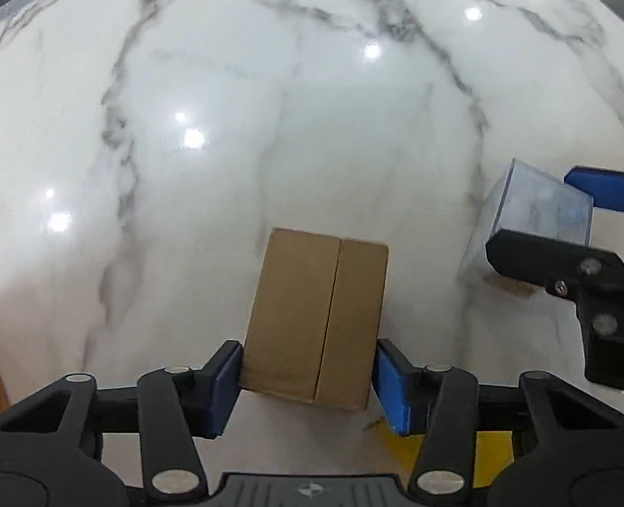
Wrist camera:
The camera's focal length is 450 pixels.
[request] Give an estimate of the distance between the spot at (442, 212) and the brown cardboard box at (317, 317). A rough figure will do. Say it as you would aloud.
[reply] Eleven centimetres.
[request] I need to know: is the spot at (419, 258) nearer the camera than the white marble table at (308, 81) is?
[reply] Yep.
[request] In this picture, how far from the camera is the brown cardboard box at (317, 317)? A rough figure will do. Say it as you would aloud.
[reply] Fourteen centimetres.
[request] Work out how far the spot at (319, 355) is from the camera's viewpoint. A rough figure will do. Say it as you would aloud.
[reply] Fourteen centimetres.
